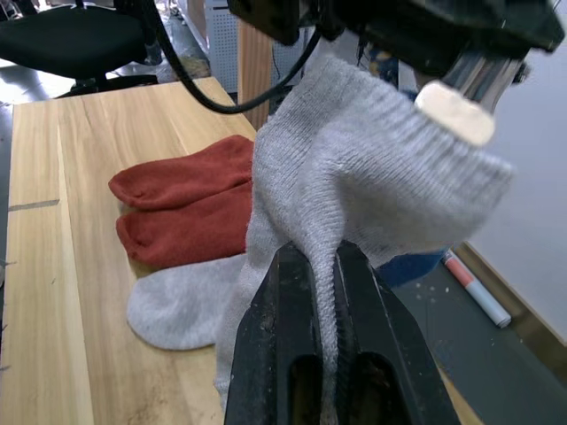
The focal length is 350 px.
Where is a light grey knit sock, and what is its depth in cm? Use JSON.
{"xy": [175, 305], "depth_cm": 28.0}
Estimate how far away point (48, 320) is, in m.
0.266
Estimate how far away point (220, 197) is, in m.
0.359
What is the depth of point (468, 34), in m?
0.084
